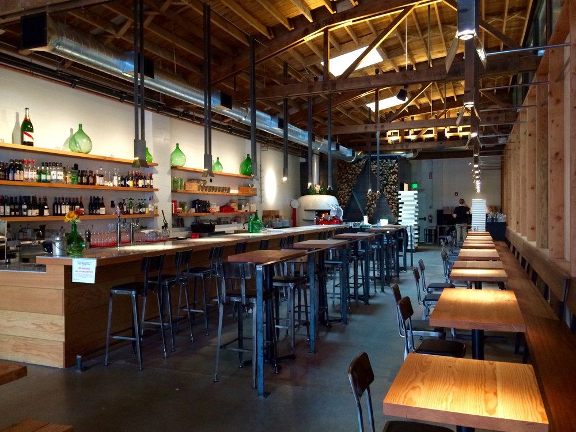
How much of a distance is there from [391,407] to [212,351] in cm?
333

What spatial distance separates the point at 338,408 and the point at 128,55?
4.56m

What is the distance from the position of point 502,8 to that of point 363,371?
822 cm

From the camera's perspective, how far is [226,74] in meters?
7.58

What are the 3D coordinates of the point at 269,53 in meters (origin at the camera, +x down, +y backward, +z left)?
(-2.56, -7.15, 0.29)

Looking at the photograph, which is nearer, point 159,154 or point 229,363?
point 229,363

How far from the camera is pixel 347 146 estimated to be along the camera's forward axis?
1712cm

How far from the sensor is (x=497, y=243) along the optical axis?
1073 cm

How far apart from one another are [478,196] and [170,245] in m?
15.2

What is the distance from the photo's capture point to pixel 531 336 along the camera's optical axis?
11.5ft

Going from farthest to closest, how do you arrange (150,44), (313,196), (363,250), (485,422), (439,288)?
(313,196) → (363,250) → (150,44) → (439,288) → (485,422)

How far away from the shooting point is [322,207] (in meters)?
13.4

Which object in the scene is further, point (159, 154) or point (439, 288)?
point (159, 154)

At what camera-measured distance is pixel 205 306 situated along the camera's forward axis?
5207 millimetres

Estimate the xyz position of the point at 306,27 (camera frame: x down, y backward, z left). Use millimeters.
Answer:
(-2859, -6906, -276)

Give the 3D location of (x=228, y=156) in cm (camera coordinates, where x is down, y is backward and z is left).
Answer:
(-144, -1101, 143)

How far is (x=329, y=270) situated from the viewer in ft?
29.1

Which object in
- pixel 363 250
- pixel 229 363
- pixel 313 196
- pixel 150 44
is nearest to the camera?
pixel 229 363

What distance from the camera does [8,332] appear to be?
4340 mm

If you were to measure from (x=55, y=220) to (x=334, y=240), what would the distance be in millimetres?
3817

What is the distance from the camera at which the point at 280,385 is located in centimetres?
370

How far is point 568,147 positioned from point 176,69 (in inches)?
237
